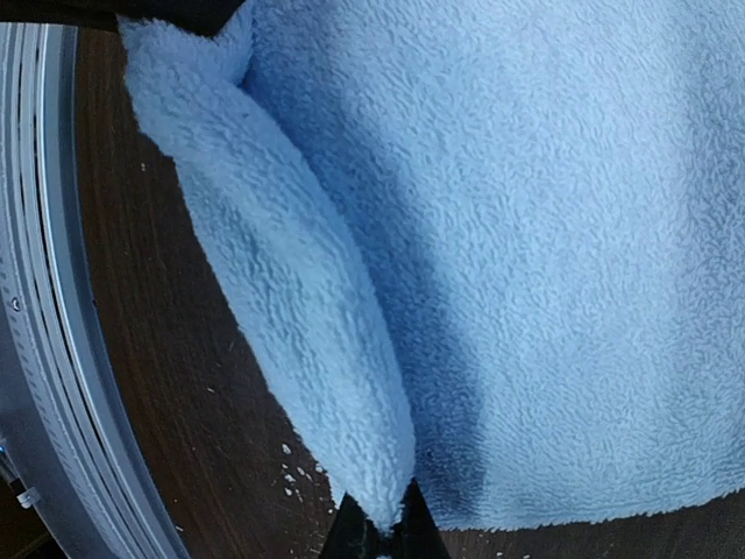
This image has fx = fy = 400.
How far is the blue towel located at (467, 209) in front of your fingers, counting only the direction they point, in inches? Just the number. -> 0.5
Move the jaws to point at the blue towel: how far each way, in inches? Just the number. Use signs: + is left and down. -> [-0.6, -2.7]
